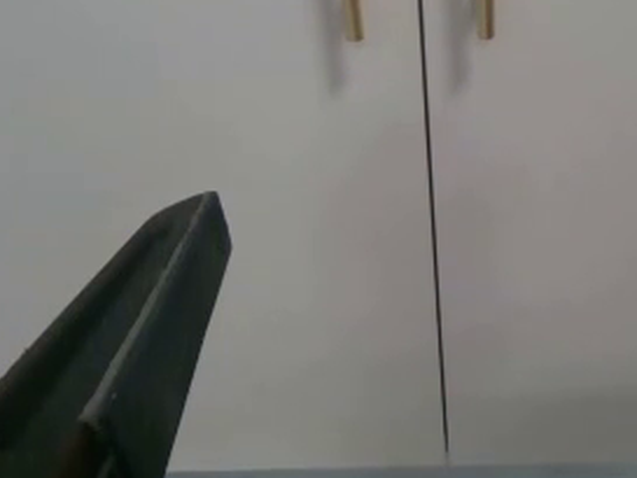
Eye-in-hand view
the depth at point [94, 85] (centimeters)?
Around 53.7 cm
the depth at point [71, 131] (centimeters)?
Around 56.2 cm
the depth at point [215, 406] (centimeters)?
Around 71.5 cm
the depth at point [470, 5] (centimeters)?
Around 46.4 cm
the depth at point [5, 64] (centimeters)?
Around 53.8 cm
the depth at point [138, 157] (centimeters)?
Around 56.7 cm
